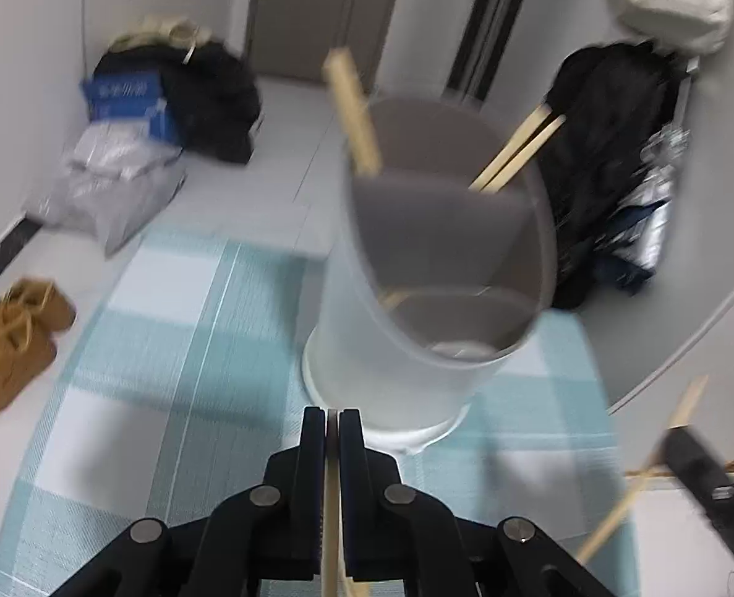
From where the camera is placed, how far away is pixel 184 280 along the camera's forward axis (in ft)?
0.95

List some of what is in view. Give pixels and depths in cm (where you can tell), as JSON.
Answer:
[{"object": "chopstick", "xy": [328, 573]}, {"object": "holder", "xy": [429, 252], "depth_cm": 22.3}]

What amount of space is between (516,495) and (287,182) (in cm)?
118.9

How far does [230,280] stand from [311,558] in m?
0.27

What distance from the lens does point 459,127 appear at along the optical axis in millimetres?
214

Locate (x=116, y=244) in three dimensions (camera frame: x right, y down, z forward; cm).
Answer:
(-62.1, -14.9, 80.1)

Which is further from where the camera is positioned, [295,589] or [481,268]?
[481,268]

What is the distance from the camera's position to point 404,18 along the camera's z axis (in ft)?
5.96

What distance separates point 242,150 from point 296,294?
3.568ft

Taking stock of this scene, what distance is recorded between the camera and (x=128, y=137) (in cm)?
89.9

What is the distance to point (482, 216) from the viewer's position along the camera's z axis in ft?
0.72

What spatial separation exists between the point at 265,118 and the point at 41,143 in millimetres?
1060

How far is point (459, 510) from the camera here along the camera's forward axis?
0.716ft

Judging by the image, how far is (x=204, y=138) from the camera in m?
1.12

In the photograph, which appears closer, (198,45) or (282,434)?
(282,434)

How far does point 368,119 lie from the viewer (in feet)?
0.63

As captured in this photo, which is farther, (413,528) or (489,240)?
(489,240)

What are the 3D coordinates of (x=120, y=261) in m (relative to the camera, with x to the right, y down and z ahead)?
(-0.608, -0.103, 0.806)
